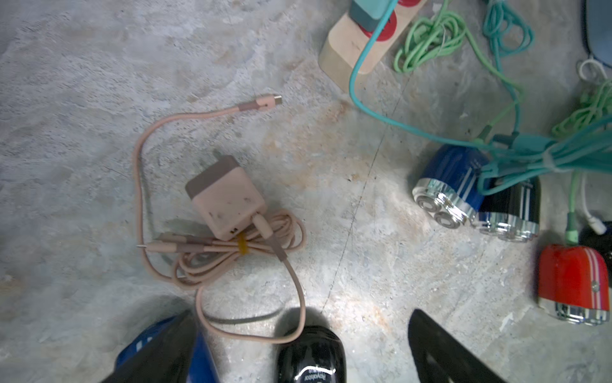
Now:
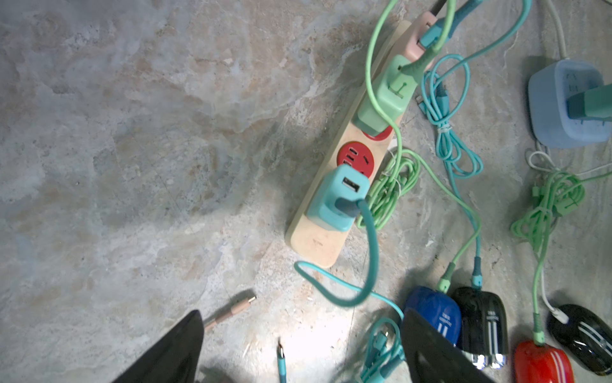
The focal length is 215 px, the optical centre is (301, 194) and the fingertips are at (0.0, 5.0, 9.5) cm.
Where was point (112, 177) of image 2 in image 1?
out of view
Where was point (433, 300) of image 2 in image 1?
[463, 151]
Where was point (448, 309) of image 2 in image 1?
[479, 156]
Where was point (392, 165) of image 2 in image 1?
[436, 15]
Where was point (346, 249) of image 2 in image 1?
[377, 91]
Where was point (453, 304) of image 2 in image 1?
[484, 155]
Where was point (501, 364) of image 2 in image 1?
[530, 234]
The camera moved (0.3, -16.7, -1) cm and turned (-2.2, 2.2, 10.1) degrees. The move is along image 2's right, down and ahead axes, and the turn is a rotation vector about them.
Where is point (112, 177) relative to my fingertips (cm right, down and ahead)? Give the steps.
In image 1: out of view, so can't triangulate
Depth by eye ≈ 18.4 cm
Right of the camera = (x - centre x) · depth / focal length = (112 - 301) · 18.4 / 215 = -16.2 cm
Down from the camera = (y - centre y) · depth / focal length = (177 - 194) · 18.4 / 215 = -1.5 cm
From the fingertips = (right, down, depth) - fingertips = (-16.2, -1.5, 18.4) - (0.0, 5.0, 9.5) = (-16.2, -6.5, 8.9) cm
Between the fingers? no
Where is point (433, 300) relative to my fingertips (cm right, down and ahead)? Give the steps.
In image 1: (463, 151)
Lens distortion: small
With the camera's turn undone = (463, 151) rotated by (2.2, -2.2, -10.1) degrees = (442, 117)
Shift in y = 117 - 300 = -183 px
Pixels from centre = 117 - 194 = -77 px
Depth = (focal length · move down - pixels from centre · move ahead) / shift = (215 · (-16.7) - (-77) · (-1)) / (-183) = (-3590.5 - 77) / (-183) = -3667.5 / (-183) = 20.0 cm
Right of the camera ≈ 12.3 cm
Down from the camera ≈ 9.3 cm
From the fingertips = (right, down, depth) - fingertips = (12.3, 9.3, 20.0) - (0.0, 5.0, 9.5) = (12.3, 4.3, 10.5) cm
Between the fingers? no
